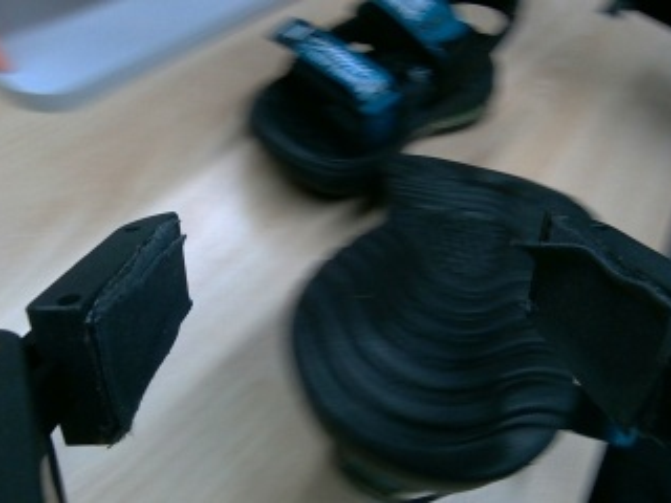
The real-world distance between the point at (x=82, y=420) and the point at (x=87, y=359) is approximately 0.5 inches.
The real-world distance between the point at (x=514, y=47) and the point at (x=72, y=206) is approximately 13.8 inches.
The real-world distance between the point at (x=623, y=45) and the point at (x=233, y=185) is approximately 15.6 inches.
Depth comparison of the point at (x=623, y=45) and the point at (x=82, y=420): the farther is the point at (x=623, y=45).
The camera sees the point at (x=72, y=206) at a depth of 8.3 inches.
